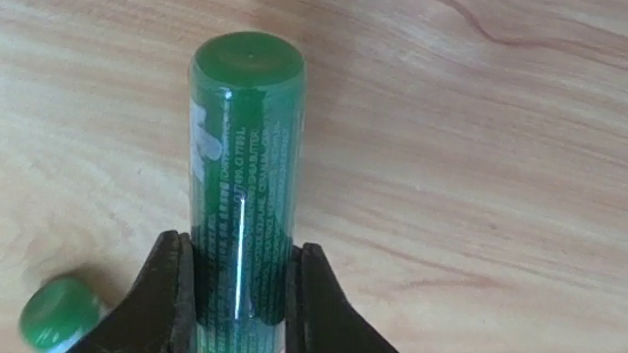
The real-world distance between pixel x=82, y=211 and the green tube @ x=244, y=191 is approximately 2.5 inches.
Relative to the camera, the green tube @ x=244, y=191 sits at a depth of 4.5 inches.
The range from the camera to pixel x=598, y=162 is 6.8 inches.
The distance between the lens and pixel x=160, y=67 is 5.7 inches.
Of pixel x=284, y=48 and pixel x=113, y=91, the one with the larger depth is pixel x=113, y=91.
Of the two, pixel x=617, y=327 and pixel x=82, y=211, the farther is pixel x=617, y=327.
